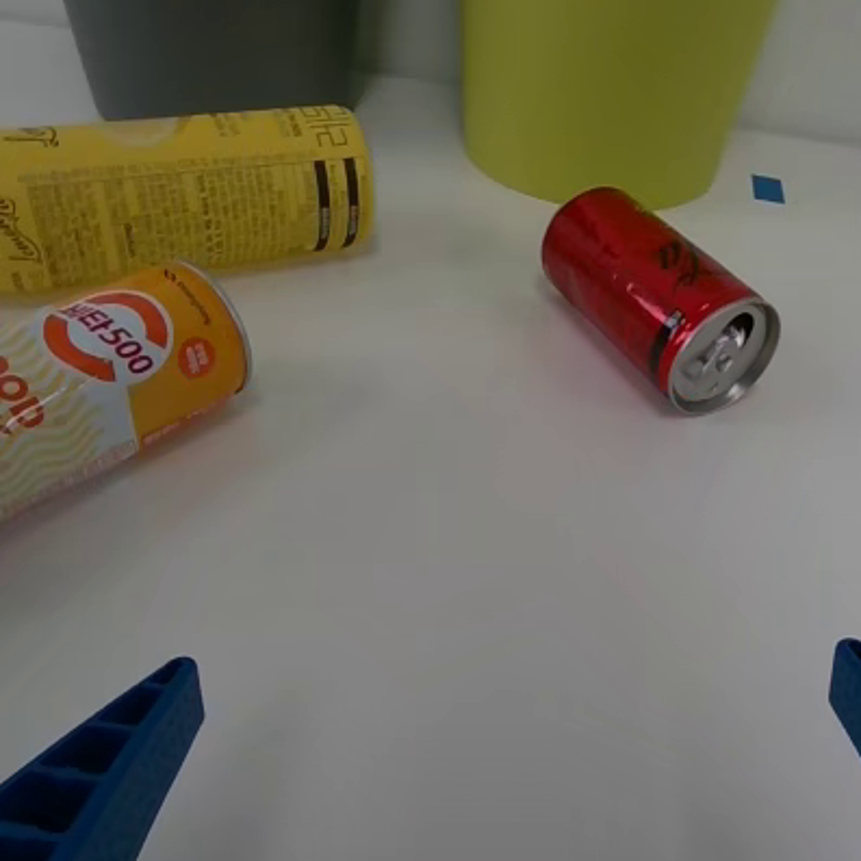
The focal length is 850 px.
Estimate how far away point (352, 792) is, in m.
0.210
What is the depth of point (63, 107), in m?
0.508
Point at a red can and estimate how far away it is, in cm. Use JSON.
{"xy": [658, 298], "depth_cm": 32.4}
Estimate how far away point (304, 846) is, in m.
0.199
